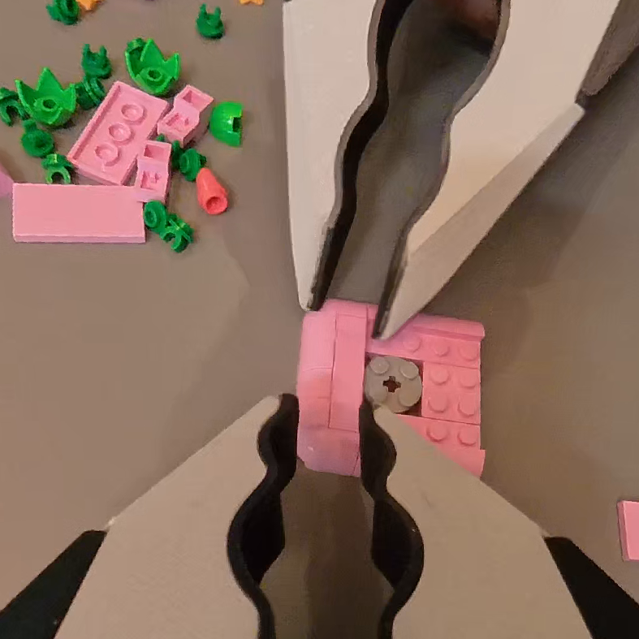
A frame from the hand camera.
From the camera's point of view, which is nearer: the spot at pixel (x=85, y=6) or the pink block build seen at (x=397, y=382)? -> pink block build seen at (x=397, y=382)
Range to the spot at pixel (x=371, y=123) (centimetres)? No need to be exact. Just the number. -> 17
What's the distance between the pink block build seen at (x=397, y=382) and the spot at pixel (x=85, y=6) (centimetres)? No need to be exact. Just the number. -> 15
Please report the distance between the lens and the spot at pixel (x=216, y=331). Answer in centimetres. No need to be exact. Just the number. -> 18
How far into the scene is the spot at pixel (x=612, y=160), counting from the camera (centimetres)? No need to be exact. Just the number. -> 23
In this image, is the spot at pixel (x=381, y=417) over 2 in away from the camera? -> yep
